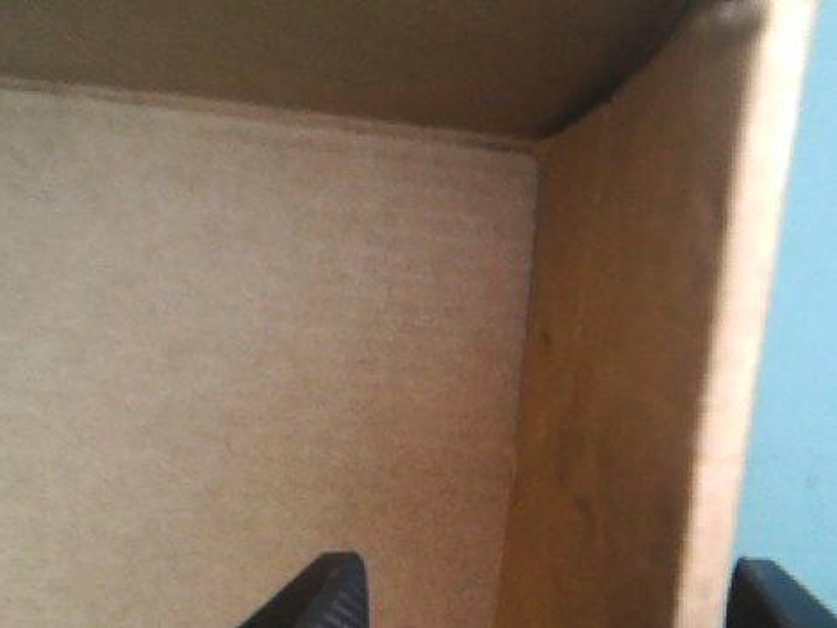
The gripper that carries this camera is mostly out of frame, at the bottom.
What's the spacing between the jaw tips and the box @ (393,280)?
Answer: 7.8 cm
